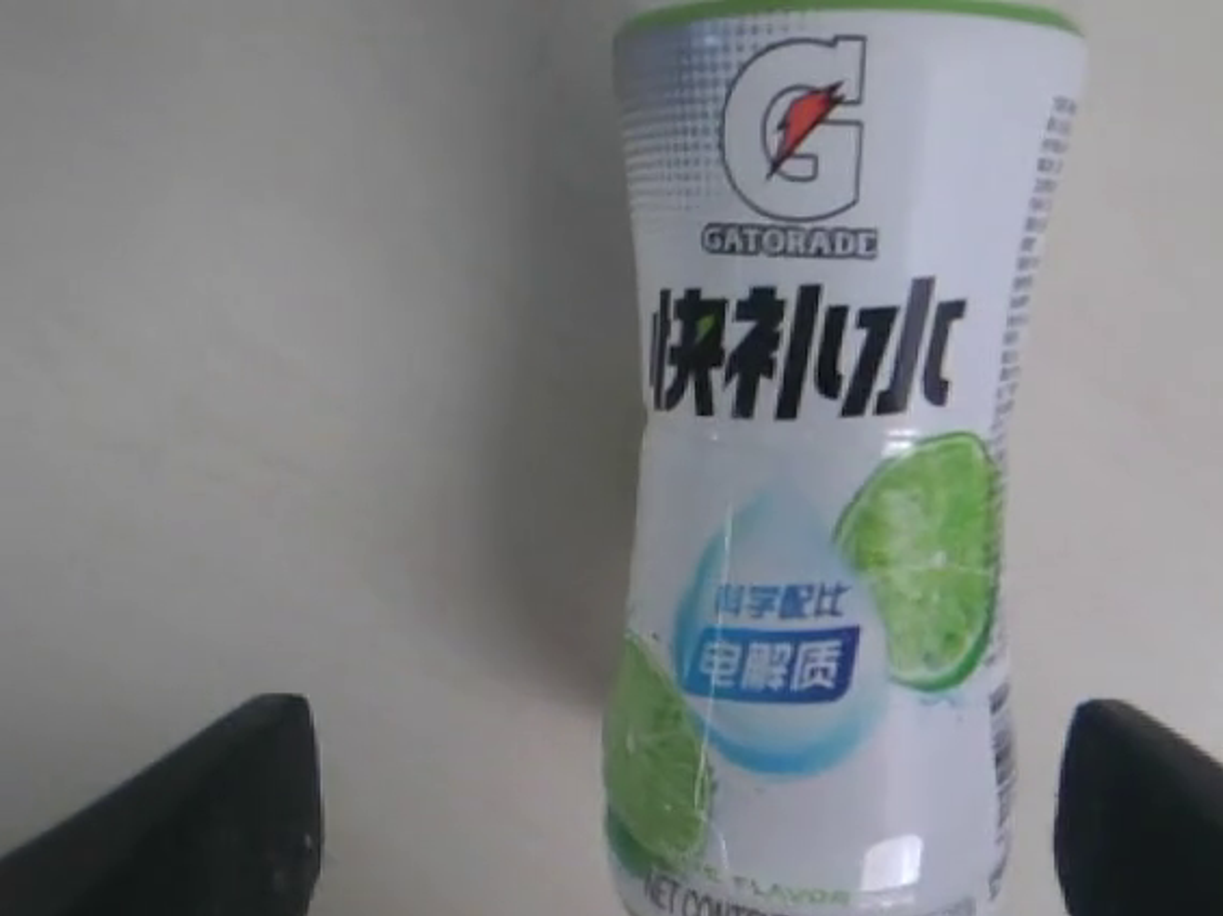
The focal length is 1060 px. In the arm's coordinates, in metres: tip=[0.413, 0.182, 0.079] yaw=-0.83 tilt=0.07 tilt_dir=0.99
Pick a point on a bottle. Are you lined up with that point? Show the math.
Bottle: pixel (832, 499)
Spot straight below the gripper: (685, 622)
Error right in the picture: about 0.020 m
Error up in the picture: about 0.020 m
Picture right, in the arm's axes = (cos(yaw), sin(yaw)) = (cos(-0.83), sin(-0.83)) = (0.675, -0.738)
Picture up, in the arm's axes = (-sin(yaw), cos(yaw)) = (0.738, 0.675)
Move = error right * picture right + error up * picture up = 0.020 * (0.675, -0.738) + 0.020 * (0.738, 0.675) = (0.028, -0.001) m
New position = tip + move = (0.413, 0.182) + (0.028, -0.001) = (0.441, 0.181) m
Distance to move = sqrt(0.028^2 + (-0.001)^2) = 0.028 m
Lined up (within 0.02 m)? 0.028 >= 0.02, so no
